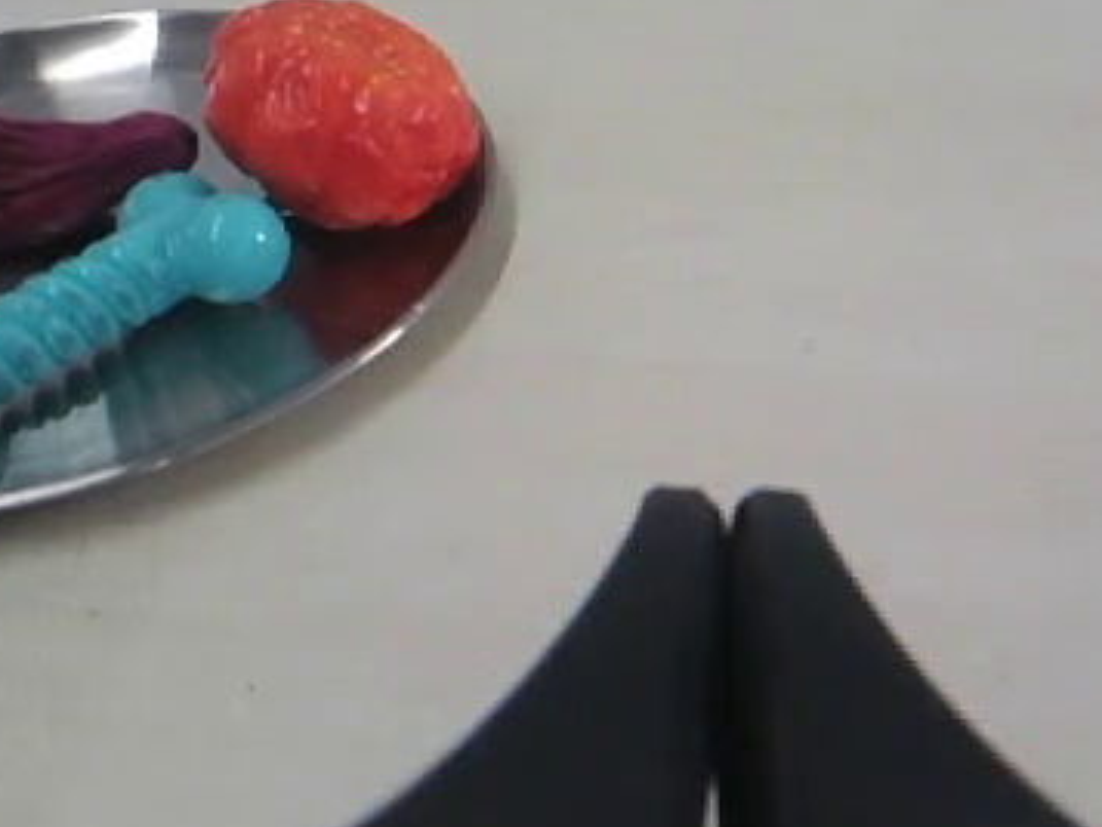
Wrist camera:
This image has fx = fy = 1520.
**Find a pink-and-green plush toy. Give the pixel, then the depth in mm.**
No pink-and-green plush toy visible.

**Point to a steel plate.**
(x=371, y=316)

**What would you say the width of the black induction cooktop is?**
Not found.

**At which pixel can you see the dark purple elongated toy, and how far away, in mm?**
(x=1, y=158), 461 millimeters

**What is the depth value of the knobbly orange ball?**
About 463 millimeters.

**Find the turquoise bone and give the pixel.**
(x=23, y=334)

